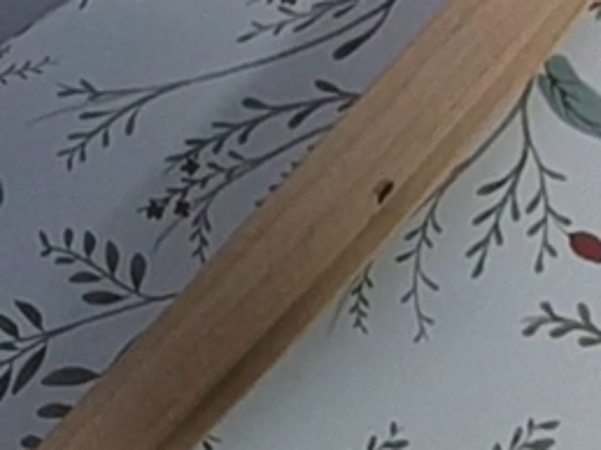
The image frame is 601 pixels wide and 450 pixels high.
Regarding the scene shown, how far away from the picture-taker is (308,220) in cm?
16.4

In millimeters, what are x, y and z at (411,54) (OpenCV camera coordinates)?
(24, -37, 168)

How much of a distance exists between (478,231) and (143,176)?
8.4 centimetres

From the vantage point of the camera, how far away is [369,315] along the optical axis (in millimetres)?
185

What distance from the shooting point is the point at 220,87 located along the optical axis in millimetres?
200

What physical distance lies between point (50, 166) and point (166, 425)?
80mm

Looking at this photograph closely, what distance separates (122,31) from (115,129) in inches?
1.10

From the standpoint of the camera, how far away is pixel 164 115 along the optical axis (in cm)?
20.1

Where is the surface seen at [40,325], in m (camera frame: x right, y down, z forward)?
(-0.066, 0.026, 0.195)

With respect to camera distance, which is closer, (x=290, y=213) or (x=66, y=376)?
(x=290, y=213)

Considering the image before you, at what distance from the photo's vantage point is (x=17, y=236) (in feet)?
0.657

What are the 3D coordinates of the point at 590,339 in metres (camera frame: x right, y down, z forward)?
(0.068, 0.027, 0.176)

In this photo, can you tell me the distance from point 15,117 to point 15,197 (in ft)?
0.074

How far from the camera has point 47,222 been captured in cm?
20.0

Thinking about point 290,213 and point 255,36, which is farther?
point 255,36

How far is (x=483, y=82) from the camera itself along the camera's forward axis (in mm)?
169

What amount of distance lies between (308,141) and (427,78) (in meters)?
0.039

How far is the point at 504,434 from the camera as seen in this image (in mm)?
175

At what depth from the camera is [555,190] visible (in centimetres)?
18.4

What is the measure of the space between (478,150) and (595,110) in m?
0.031
